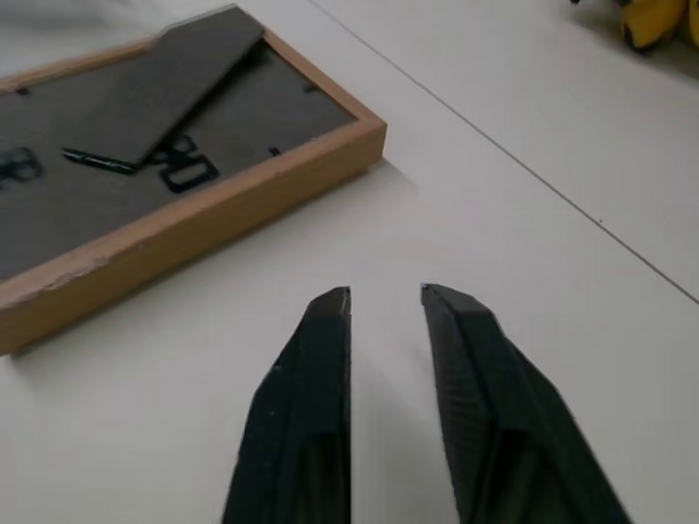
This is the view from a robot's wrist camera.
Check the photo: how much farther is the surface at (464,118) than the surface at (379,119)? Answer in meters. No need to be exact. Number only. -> 0.05
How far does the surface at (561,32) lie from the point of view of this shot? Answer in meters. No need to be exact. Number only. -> 0.34
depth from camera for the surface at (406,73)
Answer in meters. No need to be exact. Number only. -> 0.29
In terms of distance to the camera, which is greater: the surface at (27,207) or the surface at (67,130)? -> surface at (67,130)
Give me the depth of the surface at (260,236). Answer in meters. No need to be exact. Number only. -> 0.20
